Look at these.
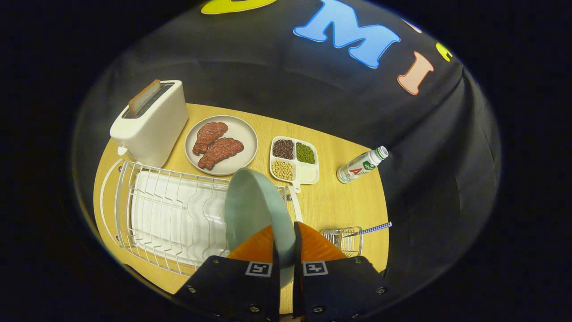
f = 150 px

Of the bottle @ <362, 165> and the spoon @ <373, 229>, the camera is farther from the bottle.
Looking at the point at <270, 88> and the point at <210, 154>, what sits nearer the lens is the point at <210, 154>.
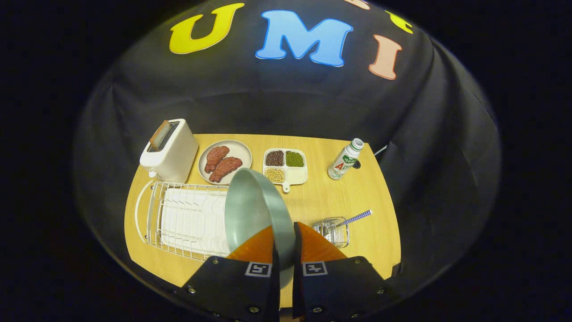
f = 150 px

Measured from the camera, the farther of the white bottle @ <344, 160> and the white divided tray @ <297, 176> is the white divided tray.
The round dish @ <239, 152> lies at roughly 54.4 cm from the camera.
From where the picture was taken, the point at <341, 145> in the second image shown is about 68.0 cm away.
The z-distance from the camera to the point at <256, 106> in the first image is 55.5 cm.
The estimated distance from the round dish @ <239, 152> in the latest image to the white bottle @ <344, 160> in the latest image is 38.8 cm.
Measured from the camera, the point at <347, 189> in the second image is 51.7 cm away.
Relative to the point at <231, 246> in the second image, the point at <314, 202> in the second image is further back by 25.1 cm.
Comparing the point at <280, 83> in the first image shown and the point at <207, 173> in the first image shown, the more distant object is the point at <280, 83> in the first image shown.
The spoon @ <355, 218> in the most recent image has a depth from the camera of 31.1 cm.
